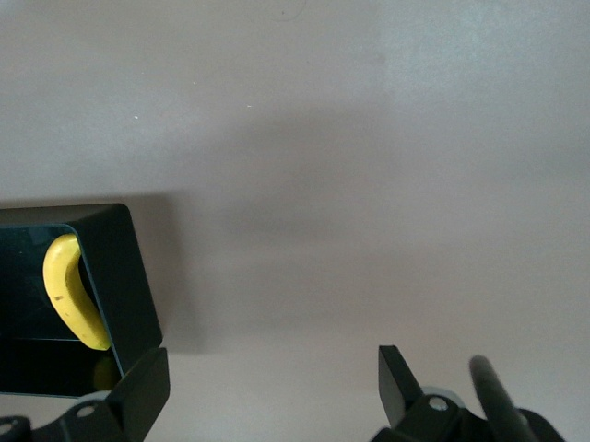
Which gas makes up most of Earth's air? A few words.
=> Nitrogen
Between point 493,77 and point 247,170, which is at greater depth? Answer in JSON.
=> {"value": "point 247,170"}
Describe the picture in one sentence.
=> A yellow banana sits in a black box on a plain greyish surface, with dark gripper parts at the bottom edge.
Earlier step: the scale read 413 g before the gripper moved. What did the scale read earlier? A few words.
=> 413 g
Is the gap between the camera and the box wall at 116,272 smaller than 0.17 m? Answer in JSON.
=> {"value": false}
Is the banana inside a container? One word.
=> Yes
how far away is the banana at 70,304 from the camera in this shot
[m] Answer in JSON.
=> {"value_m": 0.455}
